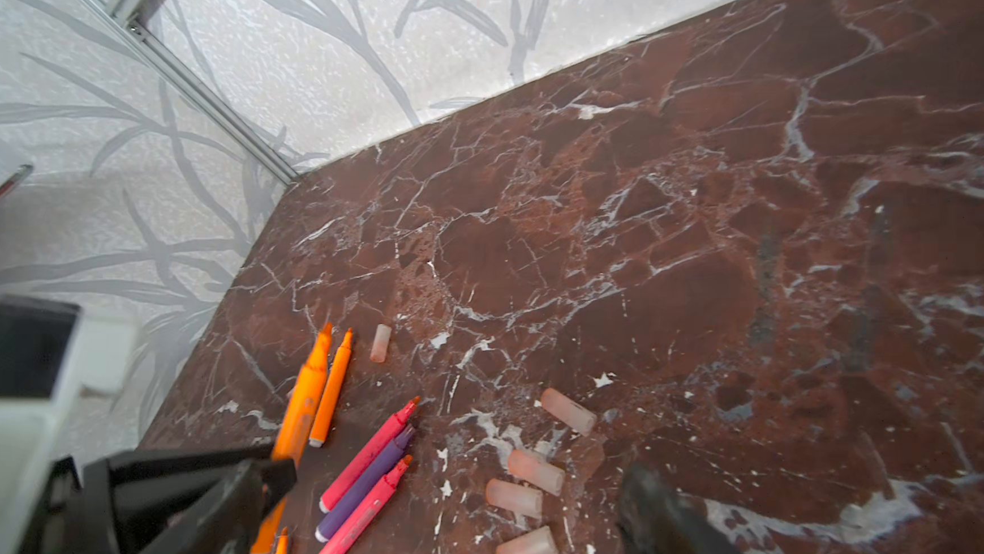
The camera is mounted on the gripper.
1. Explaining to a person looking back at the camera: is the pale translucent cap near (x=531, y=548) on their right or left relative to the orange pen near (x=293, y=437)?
Left.
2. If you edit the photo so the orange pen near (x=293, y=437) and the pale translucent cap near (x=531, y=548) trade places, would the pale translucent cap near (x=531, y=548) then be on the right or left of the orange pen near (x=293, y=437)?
Left.
